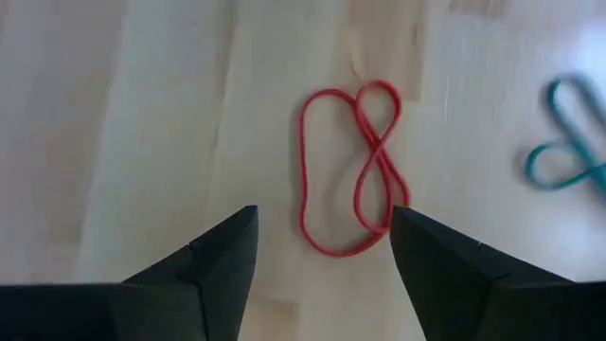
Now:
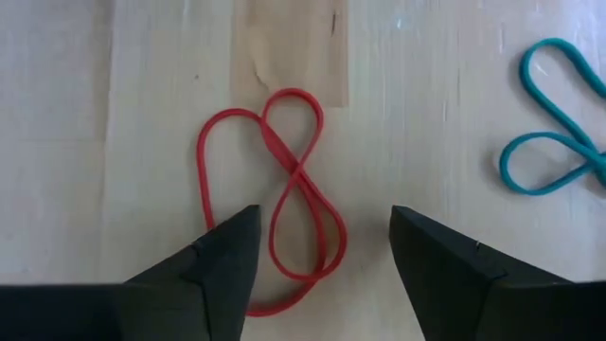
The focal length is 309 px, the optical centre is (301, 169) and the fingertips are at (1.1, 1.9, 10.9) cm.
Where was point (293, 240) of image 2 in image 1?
[370, 200]
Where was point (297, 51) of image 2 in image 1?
[385, 52]
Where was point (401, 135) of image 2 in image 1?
[455, 131]
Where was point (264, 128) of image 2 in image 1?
[356, 109]
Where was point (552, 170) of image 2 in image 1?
[563, 173]
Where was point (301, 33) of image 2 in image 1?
[390, 39]
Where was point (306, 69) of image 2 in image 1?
[390, 67]
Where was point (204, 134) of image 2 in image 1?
[306, 105]
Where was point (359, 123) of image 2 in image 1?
[426, 116]
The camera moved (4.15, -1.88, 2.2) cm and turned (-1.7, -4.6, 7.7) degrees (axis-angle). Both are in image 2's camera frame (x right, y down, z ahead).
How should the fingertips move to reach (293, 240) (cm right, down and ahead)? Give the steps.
Match in image 1: (370, 200)
Lens distortion: small
With the camera's turn undone = (370, 200) rotated by (1.7, 4.6, -7.7) degrees = (399, 180)
Shift in x = 399 - 293 = 106 px
Pixels from centre = 399 - 301 = 98 px
Depth = (focal length * move right - pixels from centre * move ahead) / shift = (309 * 4.15 - 98 * 2.2) / 106 = (1282.35 - 215.6) / 106 = 1066.75 / 106 = 10.1 cm
Right of the camera = (x - centre x) * depth / focal length = (293 - 301) * 10.1 / 309 = -0.3 cm
Down from the camera = (y - centre y) * depth / focal length = (240 - 169) * 10.1 / 309 = 2.3 cm
Offset = (right, down, depth) - fingertips = (-0.3, 2.3, 10.1) - (1.1, 1.9, 10.9) = (-1.4, 0.4, -0.8) cm
Between the fingers? yes
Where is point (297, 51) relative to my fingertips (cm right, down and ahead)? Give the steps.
Match in image 1: (385, 52)
Lens distortion: small
With the camera's turn undone = (385, 52) rotated by (1.7, 4.6, -7.7) degrees = (396, 26)
Shift in x = 396 - 297 = 99 px
Pixels from centre = 396 - 301 = 95 px
Depth = (focal length * move right - pixels from centre * move ahead) / shift = (309 * 4.15 - 95 * 2.2) / 99 = (1282.35 - 209) / 99 = 1073.35 / 99 = 10.8 cm
Right of the camera = (x - centre x) * depth / focal length = (297 - 301) * 10.8 / 309 = -0.1 cm
Down from the camera = (y - centre y) * depth / focal length = (51 - 169) * 10.8 / 309 = -4.1 cm
Offset = (right, down, depth) - fingertips = (-0.1, -4.1, 10.8) - (1.1, 1.9, 10.9) = (-1.2, -6.0, -0.1) cm
Between the fingers? no
